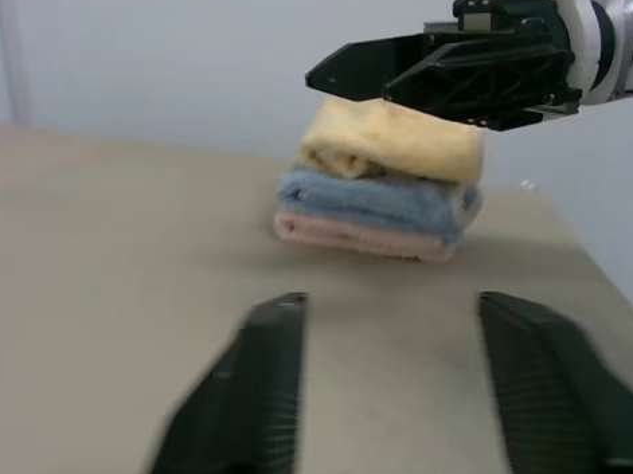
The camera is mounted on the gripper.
Q: Find a light blue folded towel and give the pixel.
A: (371, 199)
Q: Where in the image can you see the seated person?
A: not in view
